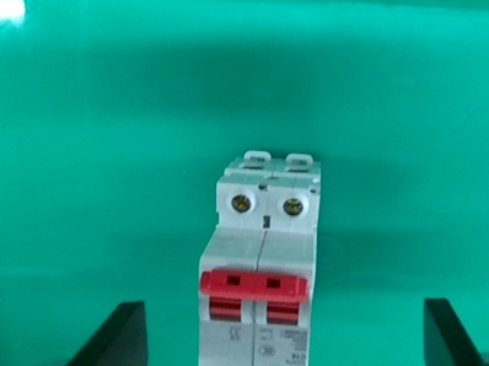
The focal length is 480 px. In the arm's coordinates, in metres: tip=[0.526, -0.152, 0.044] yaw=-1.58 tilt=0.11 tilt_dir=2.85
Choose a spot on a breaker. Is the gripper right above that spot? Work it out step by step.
Breaker: pixel (261, 269)
Spot straight below the gripper: (284, 308)
Offset right in the picture ≈ -0.005 m
Offset up in the picture ≈ 0.022 m
Picture right, in the arm's axes = (cos(yaw), sin(yaw)) = (cos(-1.58), sin(-1.58)) = (-0.009, -1.000)
Picture up, in the arm's axes = (-sin(yaw), cos(yaw)) = (1.000, -0.009)
Move = offset right × picture right + offset up × picture up = -0.005 × (-0.009, -1.000) + 0.022 × (1.000, -0.009) = (0.022, 0.005) m
New position = tip + move = (0.526, -0.152) + (0.022, 0.005) = (0.548, -0.147) m
Distance to move = √(0.022² + 0.005²) = 0.023 m
Lined up (within 0.02 m)? 0.023 ≥ 0.02, so no
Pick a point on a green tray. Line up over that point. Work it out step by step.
Green tray: pixel (69, 85)
Spot straight below the gripper: (284, 308)
Offset right in the picture ≈ -0.093 m
Offset up in the picture ≈ 0.072 m
Picture right, in the arm's axes = (cos(yaw), sin(yaw)) = (cos(-1.58), sin(-1.58)) = (-0.009, -1.000)
Picture up, in the arm's axes = (-sin(yaw), cos(yaw)) = (1.000, -0.009)
Move = offset right × picture right + offset up × picture up = -0.093 × (-0.009, -1.000) + 0.072 × (1.000, -0.009) = (0.073, 0.092) m
New position = tip + move = (0.526, -0.152) + (0.073, 0.092) = (0.599, -0.060) m
Distance to move = √(0.073² + 0.092²) = 0.117 m
Lined up before moving (within 0.02 m)? 0.117 ≥ 0.02, so no
